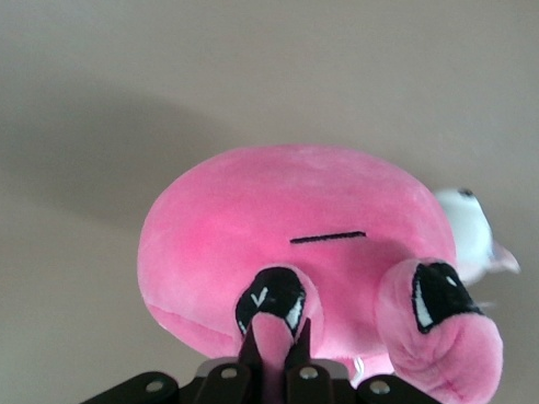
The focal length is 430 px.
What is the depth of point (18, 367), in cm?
57.8
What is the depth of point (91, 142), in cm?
51.6
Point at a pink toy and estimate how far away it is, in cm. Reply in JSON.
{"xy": [270, 239], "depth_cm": 19.0}
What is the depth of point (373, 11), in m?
0.532
